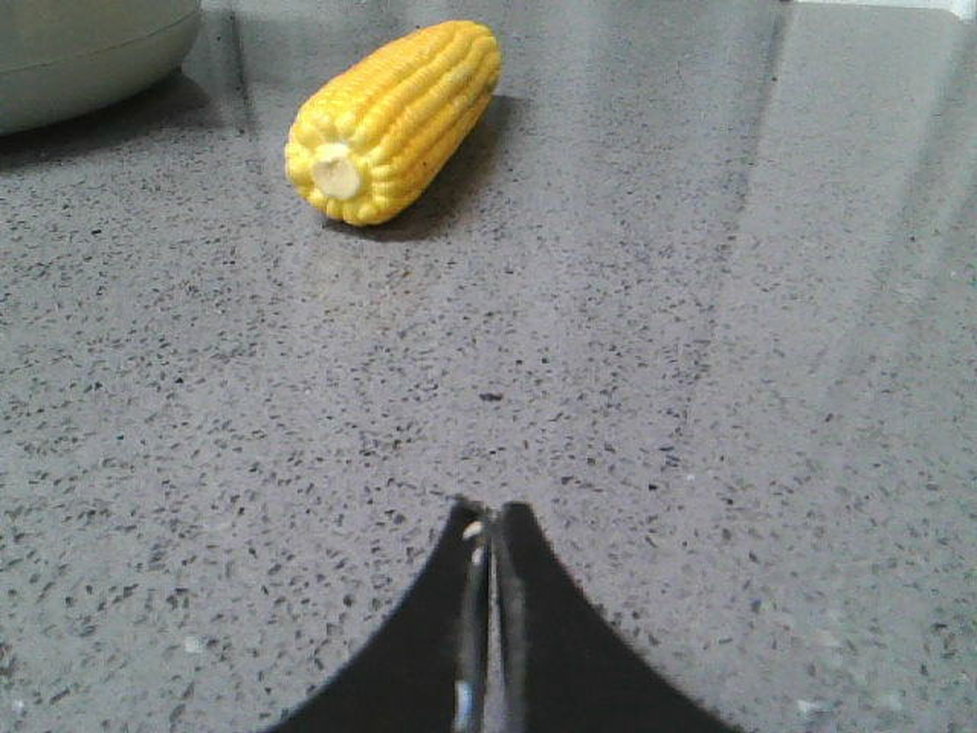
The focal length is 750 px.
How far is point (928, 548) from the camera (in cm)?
16.8
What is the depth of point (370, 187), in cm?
25.5
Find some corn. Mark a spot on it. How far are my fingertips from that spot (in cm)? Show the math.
Where the fingertips would meet: pixel (498, 553), depth ≈ 11.7 cm
Corn: pixel (371, 138), depth ≈ 24.7 cm
Forward = object depth - fingertip depth = 24.7 - 11.7 = 13.0 cm
Right of the fingertips ≈ -4.1 cm
Down from the fingertips ≈ -10.2 cm
Total distance = √(forward² + right² + down²) = √(13.0² + (-4.1)² + (-10.2)²) = 17.0 cm
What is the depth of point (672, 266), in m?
0.261
